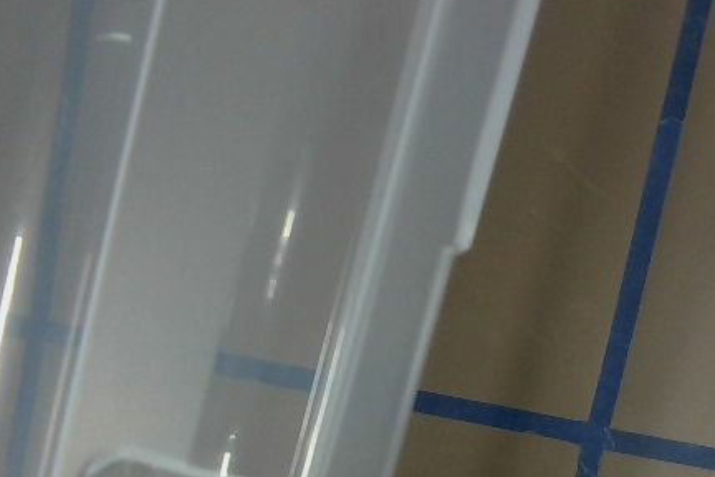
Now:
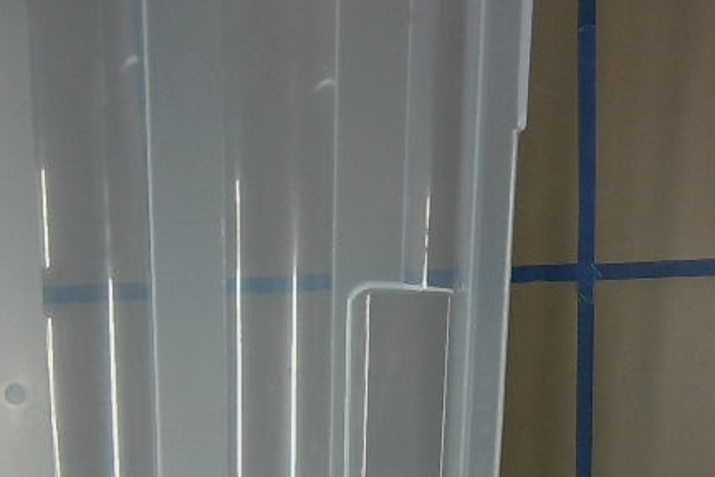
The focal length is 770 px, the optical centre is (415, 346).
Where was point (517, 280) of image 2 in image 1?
[499, 425]
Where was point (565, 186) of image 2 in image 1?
[594, 320]
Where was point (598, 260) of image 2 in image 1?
[615, 425]
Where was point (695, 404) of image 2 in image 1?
out of view
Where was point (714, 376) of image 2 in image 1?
out of view
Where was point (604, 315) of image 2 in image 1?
out of view
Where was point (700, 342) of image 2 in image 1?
out of view
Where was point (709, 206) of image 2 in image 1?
out of view
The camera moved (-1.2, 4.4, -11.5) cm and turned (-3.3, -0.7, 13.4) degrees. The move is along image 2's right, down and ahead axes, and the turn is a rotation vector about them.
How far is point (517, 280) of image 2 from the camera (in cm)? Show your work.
Match in image 1: (499, 425)
Lens distortion: small
With the camera's turn undone = (499, 425) rotated by (3.3, 0.7, -13.4) degrees = (519, 358)
Disparity in y = 358 - 280 = 78 px
Pixels from centre = 358 - 346 = 12 px
Depth = (focal length * move down - pixels from centre * move ahead) / disparity = (770 * 4.4 - 12 * (-11.5)) / 78 = (3388 - (-138)) / 78 = 3526 / 78 = 45.2 cm
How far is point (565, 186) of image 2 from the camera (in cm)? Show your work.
Match in image 1: (594, 320)
Lens distortion: small
With the camera's turn undone = (594, 320) rotated by (3.3, 0.7, -13.4) degrees = (589, 233)
Disparity in y = 233 - 186 = 47 px
Pixels from centre = 233 - 346 = -113 px
Depth = (focal length * move down - pixels from centre * move ahead) / disparity = (770 * 4.4 - (-113) * (-11.5)) / 47 = (3388 - 1299.5) / 47 = 2088.5 / 47 = 44.4 cm
